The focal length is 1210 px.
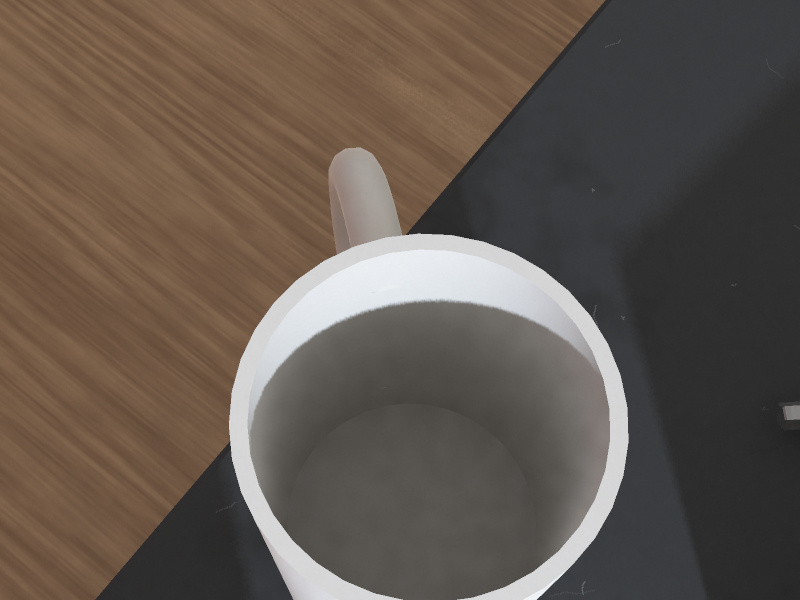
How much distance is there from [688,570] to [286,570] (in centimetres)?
12.4

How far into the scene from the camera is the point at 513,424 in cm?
27.8

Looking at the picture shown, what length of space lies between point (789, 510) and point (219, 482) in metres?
0.14

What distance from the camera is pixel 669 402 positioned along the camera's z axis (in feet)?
1.00

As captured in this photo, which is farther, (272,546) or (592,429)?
(592,429)

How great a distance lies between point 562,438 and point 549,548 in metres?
0.02

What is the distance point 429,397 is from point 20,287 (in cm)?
73.5

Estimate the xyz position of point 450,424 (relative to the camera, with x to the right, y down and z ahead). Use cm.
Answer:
(1.2, 3.1, 29.9)

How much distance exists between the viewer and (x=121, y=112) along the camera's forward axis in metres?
1.02

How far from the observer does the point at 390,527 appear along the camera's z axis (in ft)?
0.95

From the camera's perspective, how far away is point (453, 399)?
0.954 feet

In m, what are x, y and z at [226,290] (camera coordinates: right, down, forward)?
(-0.138, -0.008, 0.964)

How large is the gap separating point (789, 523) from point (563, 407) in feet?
0.31

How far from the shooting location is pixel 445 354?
0.26 metres

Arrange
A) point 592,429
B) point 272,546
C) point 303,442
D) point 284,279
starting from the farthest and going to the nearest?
1. point 284,279
2. point 303,442
3. point 592,429
4. point 272,546

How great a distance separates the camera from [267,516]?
19.3 centimetres

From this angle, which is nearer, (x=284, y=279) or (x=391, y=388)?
(x=391, y=388)

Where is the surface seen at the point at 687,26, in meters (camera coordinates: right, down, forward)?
(0.082, -0.078, 0.346)

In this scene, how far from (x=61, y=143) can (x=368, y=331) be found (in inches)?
32.36

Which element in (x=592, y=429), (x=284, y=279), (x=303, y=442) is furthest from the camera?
(x=284, y=279)

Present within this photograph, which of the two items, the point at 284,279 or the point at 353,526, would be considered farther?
the point at 284,279

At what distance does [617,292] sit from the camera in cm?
31.6

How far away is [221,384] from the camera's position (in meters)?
0.94
